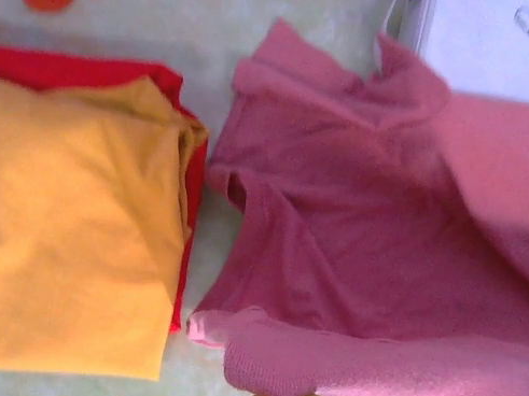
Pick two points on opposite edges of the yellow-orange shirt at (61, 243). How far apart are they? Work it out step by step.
True span: about 24.5 cm
Edge pixels: (54, 371), (73, 57)
Span in the image = sqrt((73 - 54)^2 + (371 - 57)^2) = 315 px
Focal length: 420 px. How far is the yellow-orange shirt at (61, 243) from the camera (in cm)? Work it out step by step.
Depth = focal length * true span / span in the image = 420 * 24.5 / 315 = 32.7 cm
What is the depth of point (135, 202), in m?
0.315
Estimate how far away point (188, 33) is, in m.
0.429
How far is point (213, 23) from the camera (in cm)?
43.5
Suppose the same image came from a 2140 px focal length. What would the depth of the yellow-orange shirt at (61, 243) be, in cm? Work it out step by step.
Depth = focal length * true span / span in the image = 2140 * 24.5 / 315 = 166.4 cm
